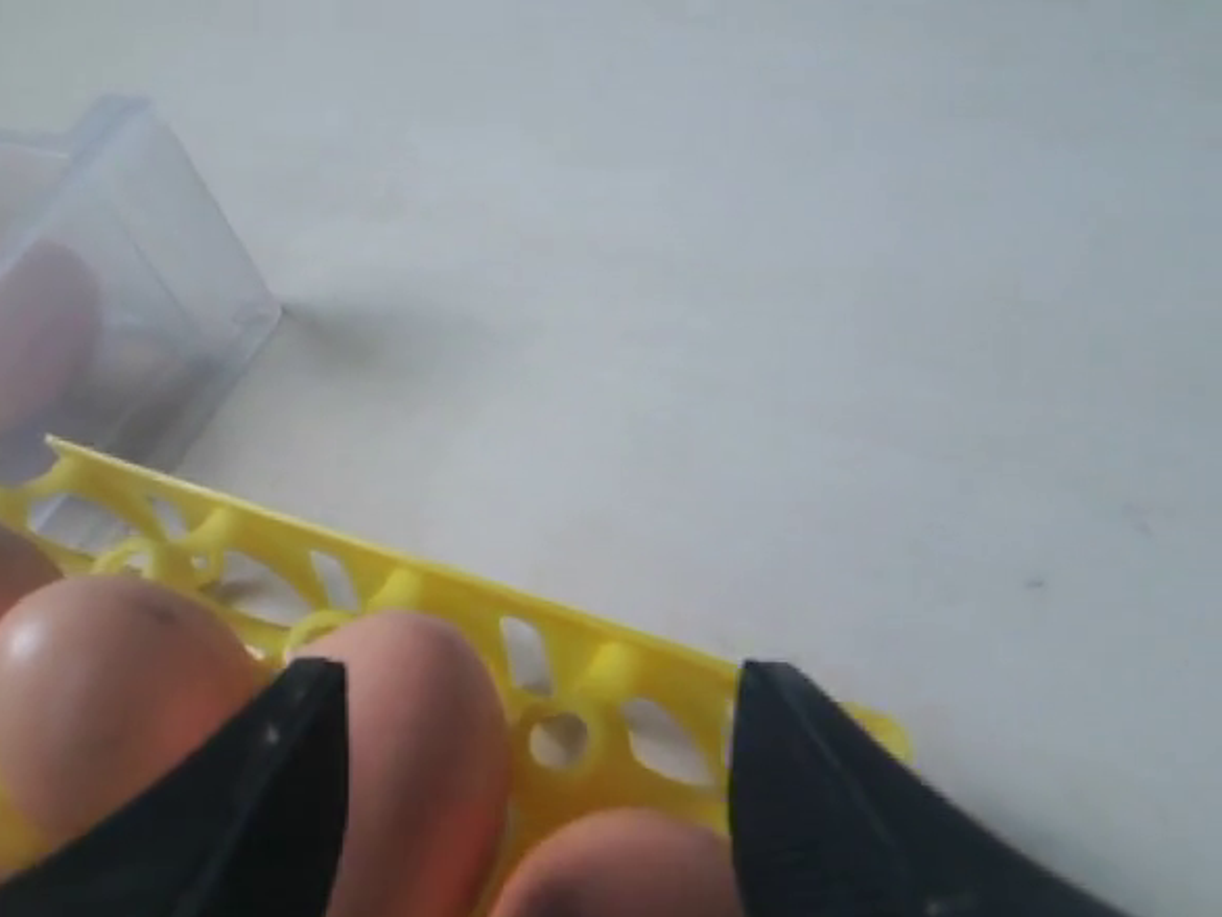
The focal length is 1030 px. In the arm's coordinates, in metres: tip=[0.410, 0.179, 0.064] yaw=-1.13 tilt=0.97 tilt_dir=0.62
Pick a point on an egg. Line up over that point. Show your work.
Egg: pixel (617, 907)
Where the gripper would land: (592, 800)
Offset right in the picture ≈ 0.004 m
Offset up in the picture ≈ -0.015 m
Picture right, in the arm's axes = (cos(yaw), sin(yaw)) = (cos(-1.13), sin(-1.13)) = (0.427, -0.904)
Picture up, in the arm's axes = (-sin(yaw), cos(yaw)) = (0.904, 0.427)
Move = offset right × picture right + offset up × picture up = 0.004 × (0.427, -0.904) + (-0.015) × (0.904, 0.427) = (-0.012, -0.010) m
Goal = tip + move = (0.410, 0.179) + (-0.012, -0.010) = (0.398, 0.169) m
Length of the move = √((-0.012)² + (-0.010)²) = 0.016 m
Lined up already (within 0.02 m)? 0.016 < 0.02, so yes
